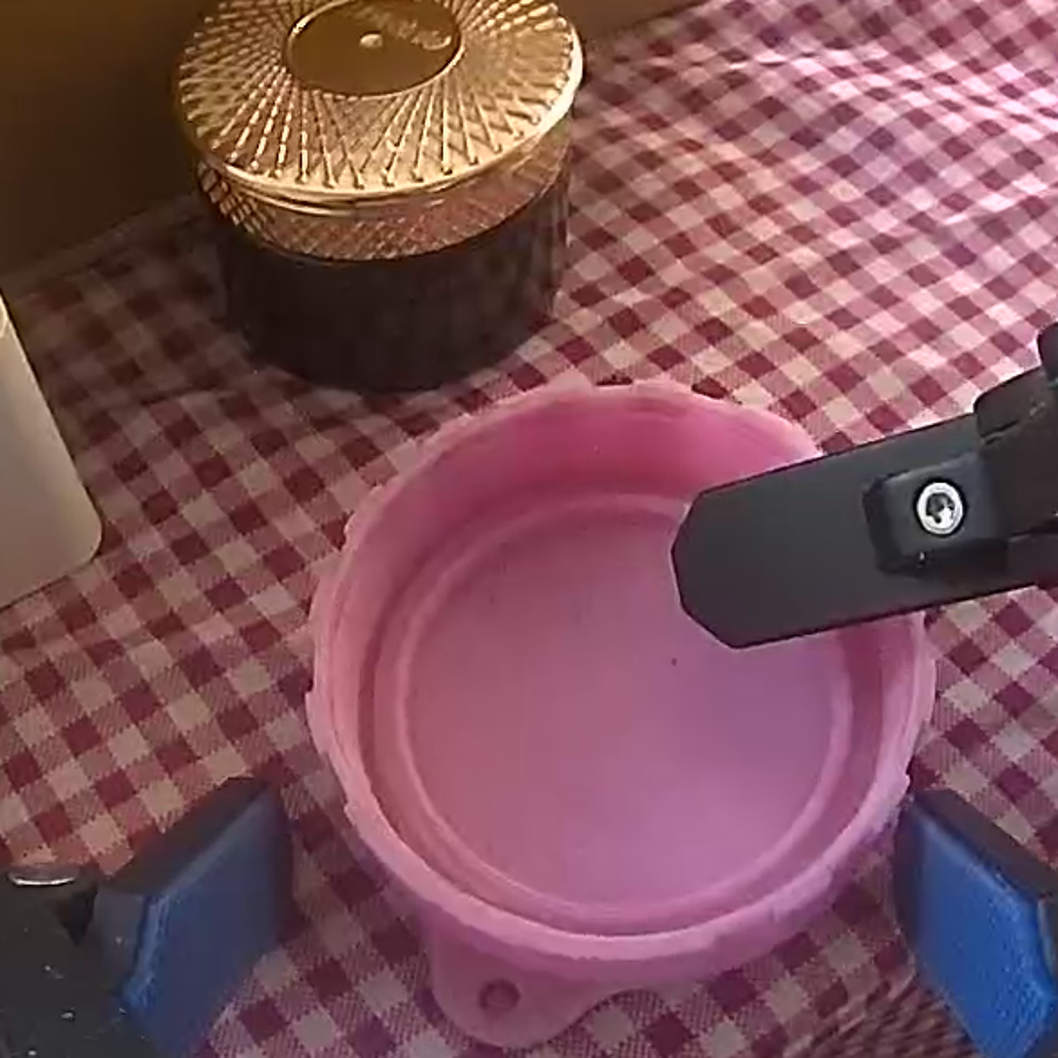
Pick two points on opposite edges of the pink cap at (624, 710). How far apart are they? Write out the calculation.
True size ≈ 6.7 cm
Edge pixels: (465, 419), (758, 955)
Size in the image = √((758 − 465)² + (955 − 419)²) = 611 px
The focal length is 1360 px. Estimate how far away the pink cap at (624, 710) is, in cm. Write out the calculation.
Depth = focal length × true size ÷ size in the image = 1360 × 6.7 ÷ 611 = 14.9 cm
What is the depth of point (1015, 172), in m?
0.229
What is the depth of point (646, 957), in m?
0.130
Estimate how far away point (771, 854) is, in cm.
14.1
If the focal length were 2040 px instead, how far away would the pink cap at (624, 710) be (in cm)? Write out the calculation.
Depth = focal length × true size ÷ size in the image = 2040 × 6.7 ÷ 611 = 22.4 cm
